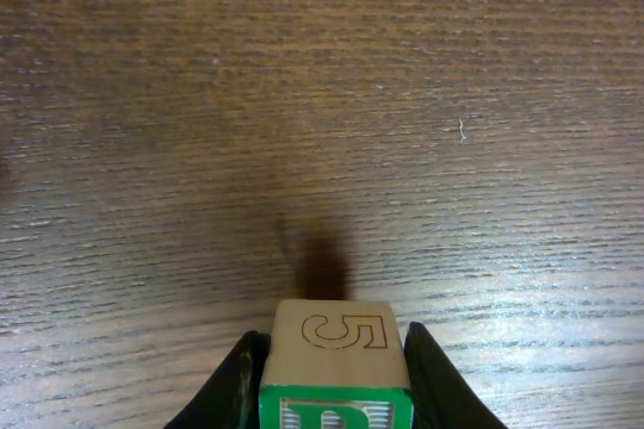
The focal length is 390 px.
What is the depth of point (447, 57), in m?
0.099
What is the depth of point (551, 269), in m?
0.120
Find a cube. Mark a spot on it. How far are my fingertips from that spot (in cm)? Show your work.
Where the fingertips would meet: at (322, 352), depth ≈ 9.5 cm
Cube: at (334, 385), depth ≈ 7.4 cm
Forward = object depth - fingertip depth = 7.4 - 9.5 = -2.1 cm
Right of the fingertips ≈ 0.3 cm
Down from the fingertips ≈ -0.1 cm
Total distance = √(forward² + right² + down²) = √((-2.1)² + 0.3² + (-0.1)²) = 2.1 cm
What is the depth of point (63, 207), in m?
0.099
